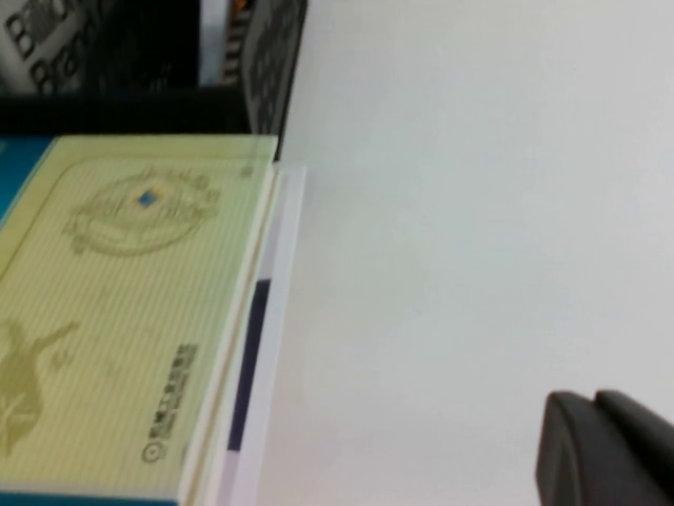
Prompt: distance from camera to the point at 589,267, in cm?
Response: ~34.9 centimeters

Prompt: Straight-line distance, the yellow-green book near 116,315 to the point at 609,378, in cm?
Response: ~22.5 centimeters

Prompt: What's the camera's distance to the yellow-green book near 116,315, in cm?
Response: ~24.3 centimeters

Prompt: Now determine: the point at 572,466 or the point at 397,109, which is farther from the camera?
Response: the point at 397,109

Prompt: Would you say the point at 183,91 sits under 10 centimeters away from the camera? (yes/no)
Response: no

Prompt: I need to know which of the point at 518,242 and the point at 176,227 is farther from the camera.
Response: the point at 518,242

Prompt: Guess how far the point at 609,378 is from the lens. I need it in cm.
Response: ~30.7 centimeters

